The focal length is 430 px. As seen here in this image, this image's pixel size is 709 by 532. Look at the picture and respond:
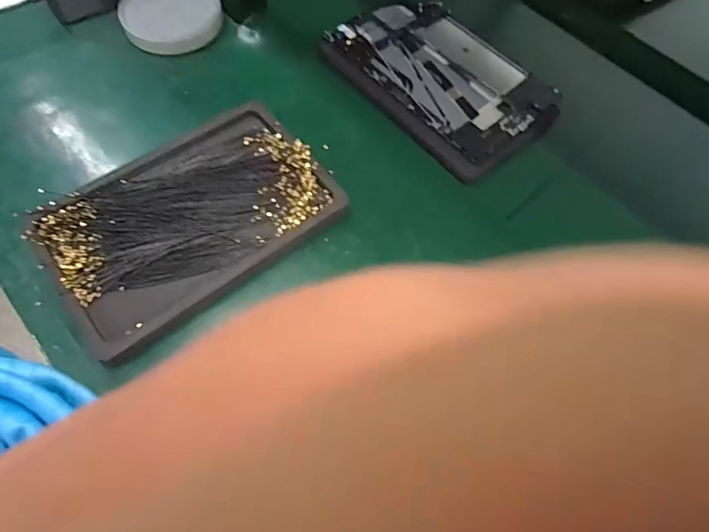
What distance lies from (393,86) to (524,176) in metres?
0.17

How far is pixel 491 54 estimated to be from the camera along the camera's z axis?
515mm

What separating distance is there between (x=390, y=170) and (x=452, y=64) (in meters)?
0.17

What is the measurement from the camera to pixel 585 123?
892 millimetres

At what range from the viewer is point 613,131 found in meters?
0.85

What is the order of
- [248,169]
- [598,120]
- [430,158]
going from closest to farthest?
1. [248,169]
2. [430,158]
3. [598,120]

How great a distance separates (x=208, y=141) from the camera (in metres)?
0.40

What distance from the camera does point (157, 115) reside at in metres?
0.42

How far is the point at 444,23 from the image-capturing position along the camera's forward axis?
20.74 inches

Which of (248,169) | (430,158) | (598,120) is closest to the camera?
(248,169)

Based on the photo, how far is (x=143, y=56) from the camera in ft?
1.50

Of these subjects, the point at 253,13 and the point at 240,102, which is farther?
the point at 253,13

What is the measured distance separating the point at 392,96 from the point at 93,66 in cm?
32.5

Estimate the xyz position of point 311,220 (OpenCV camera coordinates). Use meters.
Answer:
(-0.040, -0.042, 0.385)

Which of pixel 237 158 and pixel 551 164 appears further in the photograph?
pixel 551 164

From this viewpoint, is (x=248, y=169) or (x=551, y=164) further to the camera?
(x=551, y=164)

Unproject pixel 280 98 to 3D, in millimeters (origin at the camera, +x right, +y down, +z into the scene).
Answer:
(-77, -172, 434)

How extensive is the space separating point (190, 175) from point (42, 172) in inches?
6.09

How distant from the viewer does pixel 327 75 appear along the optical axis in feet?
1.51

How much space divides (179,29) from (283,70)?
0.419 ft

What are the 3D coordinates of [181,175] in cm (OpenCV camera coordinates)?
(-15.8, -8.4, 38.0)

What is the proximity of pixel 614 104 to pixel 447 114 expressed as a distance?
1.878 ft

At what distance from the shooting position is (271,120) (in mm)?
418
